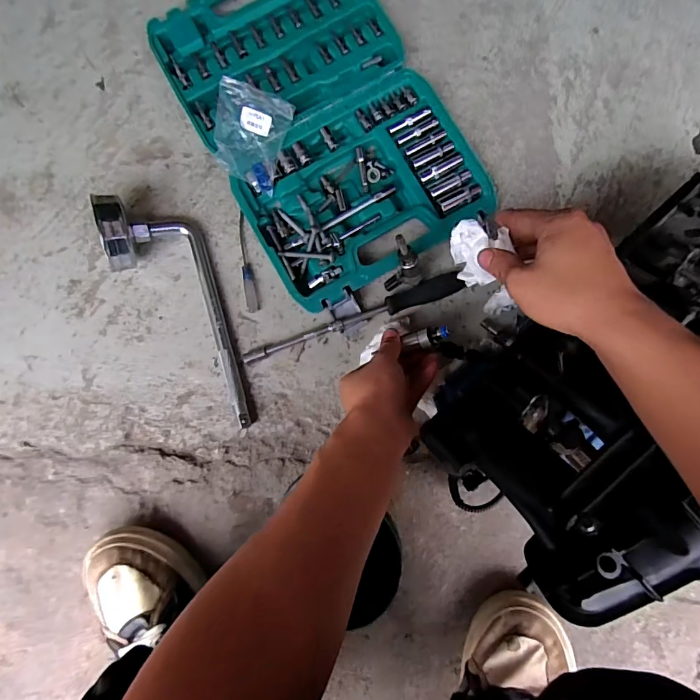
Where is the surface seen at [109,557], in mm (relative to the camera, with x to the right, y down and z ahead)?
(-236, 204, 408)

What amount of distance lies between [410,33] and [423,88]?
10.2cm

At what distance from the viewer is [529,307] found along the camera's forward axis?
0.291 meters

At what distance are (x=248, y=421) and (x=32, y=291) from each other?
0.296m

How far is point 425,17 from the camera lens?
1.639 feet

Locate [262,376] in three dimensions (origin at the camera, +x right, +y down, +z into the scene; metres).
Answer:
(-0.098, 0.029, 0.466)

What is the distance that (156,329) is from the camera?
0.472 m

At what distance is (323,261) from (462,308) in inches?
6.37

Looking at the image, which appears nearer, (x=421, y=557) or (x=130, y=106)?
(x=421, y=557)

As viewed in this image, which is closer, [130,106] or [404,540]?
[404,540]

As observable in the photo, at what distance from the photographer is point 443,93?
1.603 ft

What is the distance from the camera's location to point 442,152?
1.488ft

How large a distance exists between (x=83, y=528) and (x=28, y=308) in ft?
0.836

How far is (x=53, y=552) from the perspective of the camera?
460 millimetres

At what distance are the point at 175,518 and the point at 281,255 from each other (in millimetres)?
308

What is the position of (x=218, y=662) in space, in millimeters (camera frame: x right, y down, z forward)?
(-57, 135, 179)

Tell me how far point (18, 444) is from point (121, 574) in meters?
0.189

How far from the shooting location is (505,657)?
1.315 ft

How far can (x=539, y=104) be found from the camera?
482 mm

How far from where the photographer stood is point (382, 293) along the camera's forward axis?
0.465 m
